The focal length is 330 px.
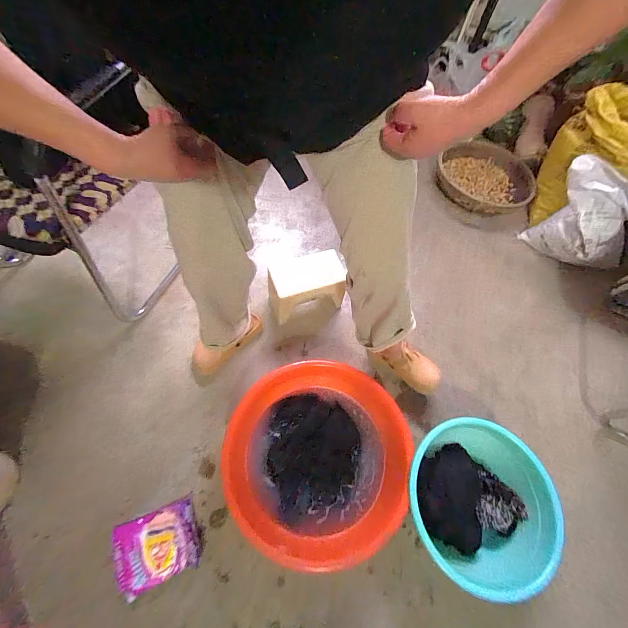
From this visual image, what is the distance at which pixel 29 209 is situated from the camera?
0.74 metres

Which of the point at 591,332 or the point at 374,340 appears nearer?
the point at 374,340

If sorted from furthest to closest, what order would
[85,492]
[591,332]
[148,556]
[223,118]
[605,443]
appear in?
[591,332]
[605,443]
[85,492]
[148,556]
[223,118]

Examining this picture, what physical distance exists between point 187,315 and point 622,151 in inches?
63.13

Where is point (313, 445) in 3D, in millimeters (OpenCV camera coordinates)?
(-2, 365, 907)

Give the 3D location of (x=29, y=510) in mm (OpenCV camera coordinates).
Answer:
(-683, 472, 784)

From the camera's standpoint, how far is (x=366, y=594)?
0.79m

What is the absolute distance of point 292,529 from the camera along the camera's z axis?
2.565ft

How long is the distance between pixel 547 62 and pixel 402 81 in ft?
0.52

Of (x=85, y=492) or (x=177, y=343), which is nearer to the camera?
(x=85, y=492)

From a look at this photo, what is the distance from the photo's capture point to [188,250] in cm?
60.3

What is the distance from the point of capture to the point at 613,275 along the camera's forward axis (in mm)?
1201

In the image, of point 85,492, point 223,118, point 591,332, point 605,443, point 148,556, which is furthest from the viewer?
point 591,332

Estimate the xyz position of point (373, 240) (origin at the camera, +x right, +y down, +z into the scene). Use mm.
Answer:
(107, -132, 590)

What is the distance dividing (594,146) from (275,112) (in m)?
1.32

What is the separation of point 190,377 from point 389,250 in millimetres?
736

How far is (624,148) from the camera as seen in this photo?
1117 mm

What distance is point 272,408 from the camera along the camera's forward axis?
36.25 inches

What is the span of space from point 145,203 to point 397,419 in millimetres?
1164

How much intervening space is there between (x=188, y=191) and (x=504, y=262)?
129.7 centimetres

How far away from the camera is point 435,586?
0.79 m

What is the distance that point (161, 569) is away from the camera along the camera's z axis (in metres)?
0.74
